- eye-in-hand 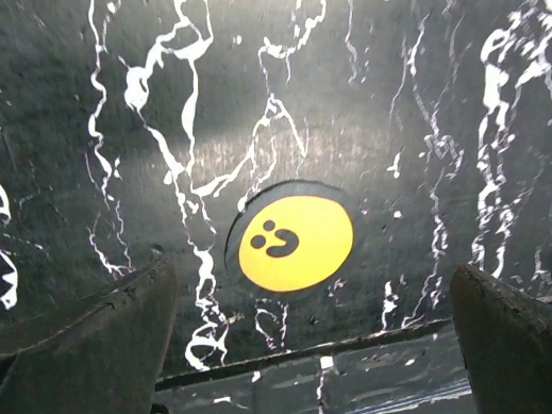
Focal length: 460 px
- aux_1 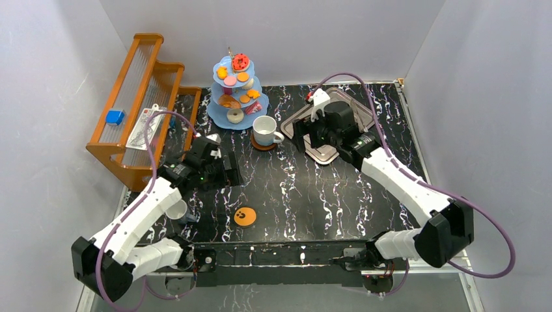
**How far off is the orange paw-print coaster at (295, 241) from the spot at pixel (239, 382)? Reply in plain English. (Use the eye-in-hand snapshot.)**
distance from the spot at pixel (239, 382) to the orange paw-print coaster at (295, 241) is roughly 12 cm

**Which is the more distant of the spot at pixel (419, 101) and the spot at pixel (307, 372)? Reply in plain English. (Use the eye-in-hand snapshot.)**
Depth comparison of the spot at pixel (419, 101) and the spot at pixel (307, 372): the farther is the spot at pixel (307, 372).

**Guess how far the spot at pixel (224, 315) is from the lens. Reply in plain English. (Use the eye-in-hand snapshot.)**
The camera is separated from the spot at pixel (224, 315) by 30 cm.

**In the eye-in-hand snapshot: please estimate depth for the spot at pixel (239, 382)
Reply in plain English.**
The distance between the lens and the spot at pixel (239, 382) is 33 cm.

